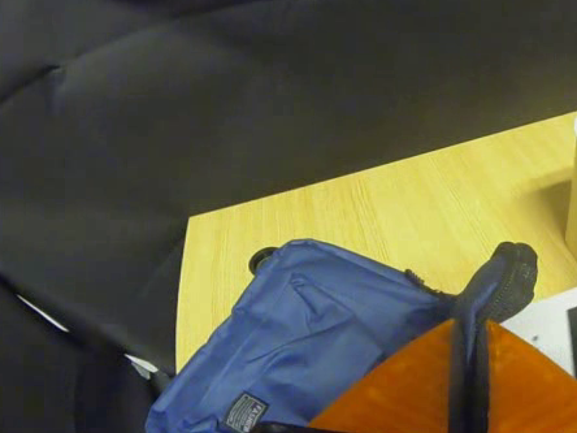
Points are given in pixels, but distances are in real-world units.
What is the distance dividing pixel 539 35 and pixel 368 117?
0.921ft

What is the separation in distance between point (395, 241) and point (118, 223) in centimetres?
47.1

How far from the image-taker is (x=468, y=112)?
562 millimetres

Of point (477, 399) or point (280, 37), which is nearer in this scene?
point (477, 399)

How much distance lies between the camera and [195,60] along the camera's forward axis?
48.5 centimetres

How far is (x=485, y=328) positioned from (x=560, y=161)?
542 mm

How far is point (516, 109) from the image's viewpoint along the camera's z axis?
1.827ft

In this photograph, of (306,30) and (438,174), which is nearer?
(306,30)

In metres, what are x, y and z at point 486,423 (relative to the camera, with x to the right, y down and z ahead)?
(0.039, 0.056, 0.078)

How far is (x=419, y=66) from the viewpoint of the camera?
0.493 metres

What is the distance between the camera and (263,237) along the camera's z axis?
654 mm

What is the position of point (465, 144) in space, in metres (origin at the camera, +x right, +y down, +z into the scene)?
(0.285, -0.131, 0.619)

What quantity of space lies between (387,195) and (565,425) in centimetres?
56.1

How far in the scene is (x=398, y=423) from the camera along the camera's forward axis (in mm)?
85

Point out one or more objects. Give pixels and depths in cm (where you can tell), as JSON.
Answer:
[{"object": "wooden table", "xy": [410, 212], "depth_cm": 57.5}, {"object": "blue schoolbag", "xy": [291, 336]}]

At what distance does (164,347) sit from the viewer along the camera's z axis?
88.6 cm

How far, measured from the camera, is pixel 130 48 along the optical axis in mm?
464

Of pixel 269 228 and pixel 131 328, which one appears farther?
pixel 131 328
